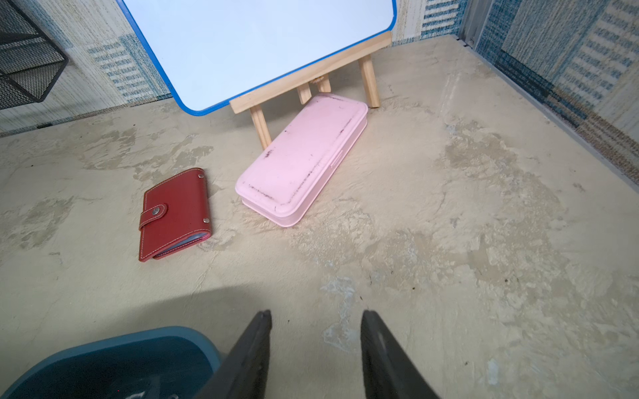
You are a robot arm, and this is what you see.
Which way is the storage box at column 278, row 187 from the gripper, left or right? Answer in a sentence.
I'd say left.
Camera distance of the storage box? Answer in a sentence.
The depth is 0.256 metres.
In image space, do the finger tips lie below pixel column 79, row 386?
No.
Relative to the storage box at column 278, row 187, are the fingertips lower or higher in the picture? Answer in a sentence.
In the picture, the fingertips appear lower than the storage box at column 278, row 187.
